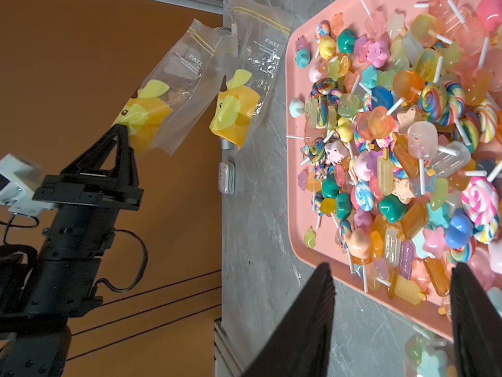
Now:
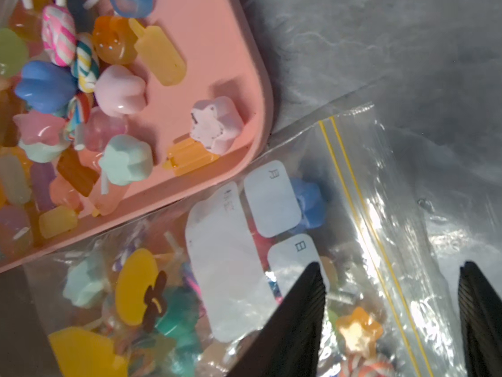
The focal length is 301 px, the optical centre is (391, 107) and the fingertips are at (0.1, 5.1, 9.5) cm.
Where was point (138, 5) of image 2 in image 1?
out of view
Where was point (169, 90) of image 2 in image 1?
out of view
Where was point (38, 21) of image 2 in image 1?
[467, 182]
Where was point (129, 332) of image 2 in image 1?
out of view
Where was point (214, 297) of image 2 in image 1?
out of view
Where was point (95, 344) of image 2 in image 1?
out of view
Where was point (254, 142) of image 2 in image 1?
out of view
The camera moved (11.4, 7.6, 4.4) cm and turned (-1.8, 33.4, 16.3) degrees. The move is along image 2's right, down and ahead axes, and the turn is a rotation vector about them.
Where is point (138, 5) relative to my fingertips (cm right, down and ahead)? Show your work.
In image 1: out of view, so can't triangulate
Estimated depth ≈ 14.3 cm
Right of the camera ≈ -12.0 cm
Down from the camera ≈ -4.5 cm
From the fingertips = (right, down, depth) - fingertips = (-12.0, -4.5, 14.3) - (0.1, 5.1, 9.5) = (-12.1, -9.6, 4.8) cm
Between the fingers? no
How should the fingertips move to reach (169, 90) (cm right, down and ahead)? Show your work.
In image 1: out of view, so can't triangulate
Estimated depth ≈ 15.1 cm
Right of the camera = (x - centre x) × depth / focal length = (169 - 391) × 15.1 / 301 = -11.1 cm
Down from the camera = (y - centre y) × depth / focal length = (90 - 107) × 15.1 / 301 = -0.9 cm
From the fingertips = (right, down, depth) - fingertips = (-11.1, -0.9, 15.1) - (0.1, 5.1, 9.5) = (-11.2, -6.0, 5.6) cm
Between the fingers? no
